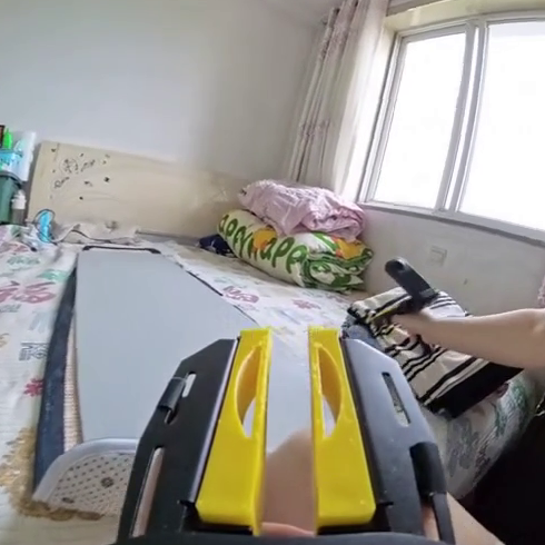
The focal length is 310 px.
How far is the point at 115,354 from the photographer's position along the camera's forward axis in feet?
2.185

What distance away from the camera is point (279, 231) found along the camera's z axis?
7.552 ft

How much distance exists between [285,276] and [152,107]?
7.245ft

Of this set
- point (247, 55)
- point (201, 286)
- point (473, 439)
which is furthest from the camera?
point (247, 55)

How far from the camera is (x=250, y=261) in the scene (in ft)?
8.243

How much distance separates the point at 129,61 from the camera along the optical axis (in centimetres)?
257.5

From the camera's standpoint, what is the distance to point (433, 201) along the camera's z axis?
2.366 metres

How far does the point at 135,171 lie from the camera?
111.34 inches

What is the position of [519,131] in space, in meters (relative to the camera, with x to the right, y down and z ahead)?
(1.766, -1.117, 1.751)

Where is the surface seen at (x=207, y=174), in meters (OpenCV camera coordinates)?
(-0.678, -1.036, 3.193)

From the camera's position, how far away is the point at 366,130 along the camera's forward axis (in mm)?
2810

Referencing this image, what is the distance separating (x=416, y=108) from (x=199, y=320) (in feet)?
9.261

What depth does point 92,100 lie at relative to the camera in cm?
250.7

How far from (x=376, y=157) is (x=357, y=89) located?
2.246 feet

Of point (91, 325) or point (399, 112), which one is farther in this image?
point (399, 112)

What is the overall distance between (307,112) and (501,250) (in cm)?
244.1

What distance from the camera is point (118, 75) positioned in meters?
2.560

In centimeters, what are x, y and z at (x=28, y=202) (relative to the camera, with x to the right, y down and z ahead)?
(-220.4, -71.0, 234.5)

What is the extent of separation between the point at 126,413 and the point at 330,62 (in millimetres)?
3570

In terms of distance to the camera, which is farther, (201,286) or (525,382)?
(201,286)

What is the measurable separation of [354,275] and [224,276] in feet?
3.443

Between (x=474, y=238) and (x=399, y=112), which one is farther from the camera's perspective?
(x=399, y=112)

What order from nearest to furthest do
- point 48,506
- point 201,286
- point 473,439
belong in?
point 48,506, point 473,439, point 201,286
